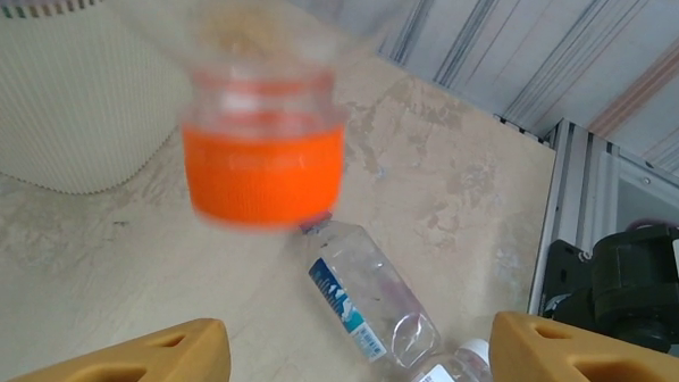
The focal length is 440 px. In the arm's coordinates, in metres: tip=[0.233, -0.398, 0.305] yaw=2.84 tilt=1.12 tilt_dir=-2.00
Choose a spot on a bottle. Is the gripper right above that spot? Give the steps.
Bottle: pixel (358, 280)
Going straight down, the gripper lands: below the image
Gap right in the image ≈ 0.065 m
Gap up in the image ≈ 0.117 m
Image right, in the arm's axes = (cos(yaw), sin(yaw)) = (cos(2.84), sin(2.84)) = (-0.955, 0.297)
Image up, in the arm's axes = (-sin(yaw), cos(yaw)) = (-0.297, -0.955)
Move = gap right * image right + gap up * image up = 0.065 * (-0.955, 0.297) + 0.117 * (-0.297, -0.955) = (-0.097, -0.092) m
Goal = tip + move = (0.233, -0.398) + (-0.097, -0.092) = (0.136, -0.490) m
Length of the move = sqrt((-0.097)^2 + (-0.092)^2) = 0.134 m
Lined up (within 0.02 m)? 0.134 >= 0.02, so no
